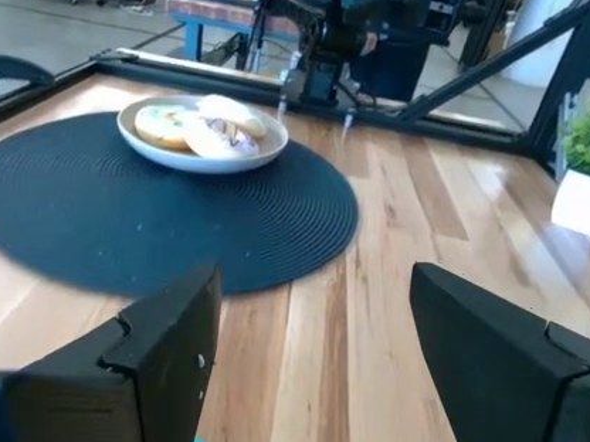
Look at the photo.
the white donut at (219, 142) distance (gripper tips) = 38.2 centimetres
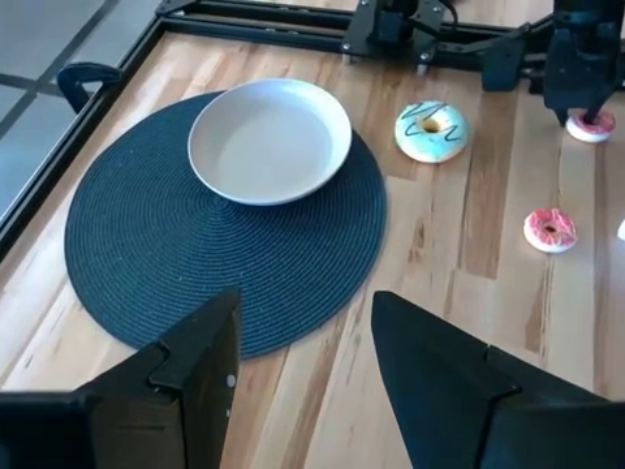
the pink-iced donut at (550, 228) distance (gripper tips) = 42.9 centimetres
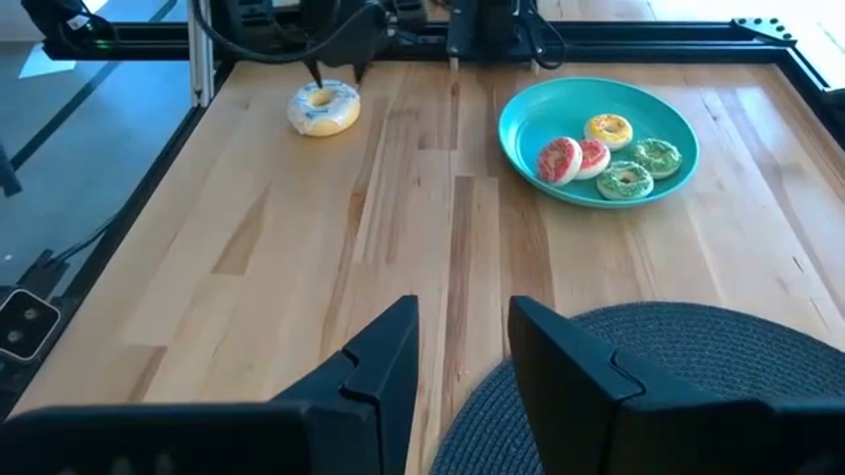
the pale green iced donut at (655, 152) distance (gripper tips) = 40.2 centimetres
